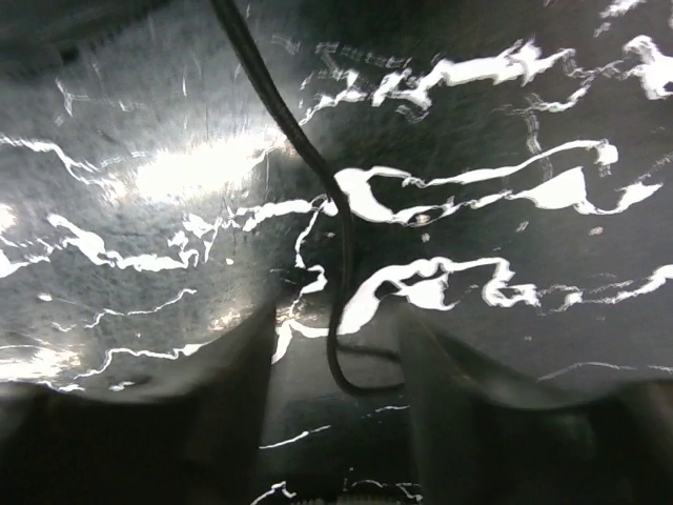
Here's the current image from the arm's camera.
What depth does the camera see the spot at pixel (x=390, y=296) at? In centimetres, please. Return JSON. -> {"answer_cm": 16.3}
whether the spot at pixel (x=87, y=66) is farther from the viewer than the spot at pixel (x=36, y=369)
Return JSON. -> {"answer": false}
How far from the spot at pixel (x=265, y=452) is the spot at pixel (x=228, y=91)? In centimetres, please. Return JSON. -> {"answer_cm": 15.3}
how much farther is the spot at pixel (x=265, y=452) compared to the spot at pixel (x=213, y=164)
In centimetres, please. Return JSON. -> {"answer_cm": 4.3}
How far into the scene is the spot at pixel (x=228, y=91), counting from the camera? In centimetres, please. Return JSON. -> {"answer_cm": 13.6}
